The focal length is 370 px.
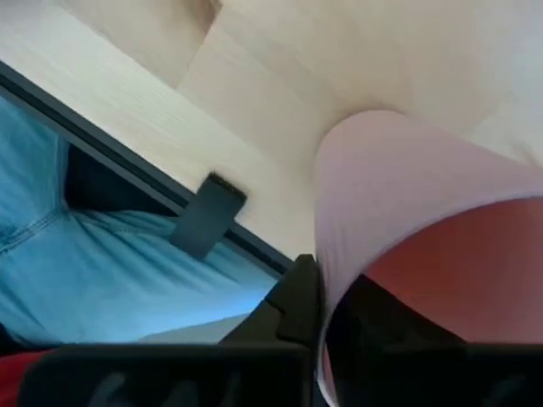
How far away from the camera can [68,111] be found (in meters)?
0.193

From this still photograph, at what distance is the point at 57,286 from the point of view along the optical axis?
52.2cm

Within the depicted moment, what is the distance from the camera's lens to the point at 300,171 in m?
0.187

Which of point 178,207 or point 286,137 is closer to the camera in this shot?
point 286,137

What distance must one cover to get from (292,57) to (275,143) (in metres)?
0.041

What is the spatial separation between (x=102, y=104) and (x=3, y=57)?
0.173 feet

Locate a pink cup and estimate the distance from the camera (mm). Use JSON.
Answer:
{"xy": [447, 239], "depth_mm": 130}

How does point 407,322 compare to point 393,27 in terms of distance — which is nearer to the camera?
point 407,322

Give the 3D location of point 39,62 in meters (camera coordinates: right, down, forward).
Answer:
(-0.115, -0.070, 0.183)

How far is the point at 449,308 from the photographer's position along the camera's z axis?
120mm

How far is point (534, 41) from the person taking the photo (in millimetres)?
143

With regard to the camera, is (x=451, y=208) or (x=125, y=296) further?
(x=125, y=296)

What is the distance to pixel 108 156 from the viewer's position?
201 millimetres

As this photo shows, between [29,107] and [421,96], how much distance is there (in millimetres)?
197

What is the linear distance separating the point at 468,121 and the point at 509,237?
0.067 m

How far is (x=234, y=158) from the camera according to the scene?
190mm

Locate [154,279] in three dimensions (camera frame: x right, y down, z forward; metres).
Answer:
(-0.156, 0.102, 0.490)

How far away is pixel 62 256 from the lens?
51.4 cm
